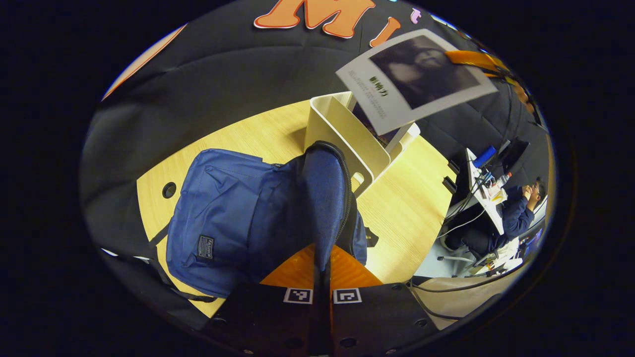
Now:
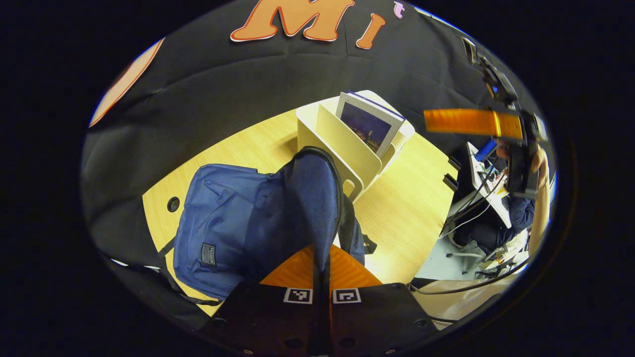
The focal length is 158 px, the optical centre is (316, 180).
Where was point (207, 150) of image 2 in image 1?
[210, 134]
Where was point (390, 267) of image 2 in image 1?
[391, 262]
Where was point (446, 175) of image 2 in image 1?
[446, 178]
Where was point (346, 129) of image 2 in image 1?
[357, 122]
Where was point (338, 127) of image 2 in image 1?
[350, 120]
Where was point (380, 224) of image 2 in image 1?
[382, 220]
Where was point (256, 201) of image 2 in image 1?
[262, 192]
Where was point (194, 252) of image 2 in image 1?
[189, 245]
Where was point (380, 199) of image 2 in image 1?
[383, 195]
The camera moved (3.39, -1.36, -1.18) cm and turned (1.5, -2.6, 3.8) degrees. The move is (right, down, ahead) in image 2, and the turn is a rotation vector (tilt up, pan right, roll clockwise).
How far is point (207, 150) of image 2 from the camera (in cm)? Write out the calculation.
In image 1: (210, 134)
Lens distortion: too large to triangulate
Depth ≈ 45.8 cm
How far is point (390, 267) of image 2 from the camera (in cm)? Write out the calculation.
In image 1: (391, 262)
Lens distortion: too large to triangulate
Depth ≈ 32.8 cm
